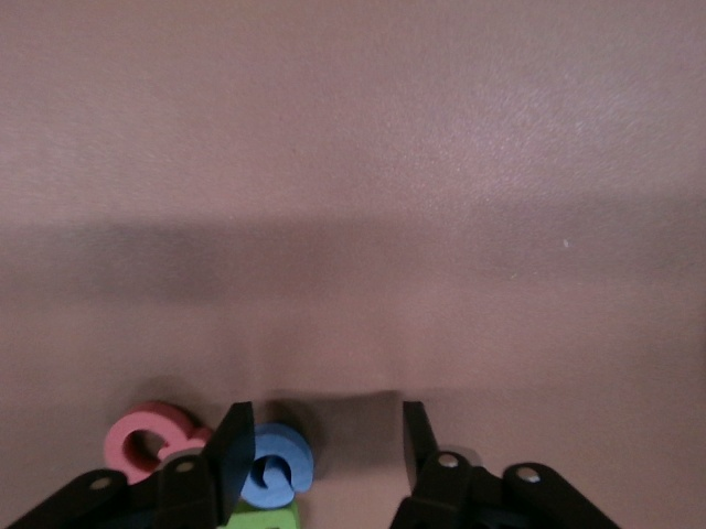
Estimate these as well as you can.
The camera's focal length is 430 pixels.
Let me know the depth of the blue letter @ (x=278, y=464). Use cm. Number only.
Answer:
16.3
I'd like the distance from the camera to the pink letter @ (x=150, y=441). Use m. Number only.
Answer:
0.169
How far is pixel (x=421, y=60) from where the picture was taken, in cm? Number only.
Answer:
14.6
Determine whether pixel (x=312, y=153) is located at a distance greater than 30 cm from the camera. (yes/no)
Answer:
No.
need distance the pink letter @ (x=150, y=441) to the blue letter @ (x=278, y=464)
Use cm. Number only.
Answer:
5.3
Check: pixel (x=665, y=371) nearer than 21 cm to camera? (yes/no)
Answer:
Yes.
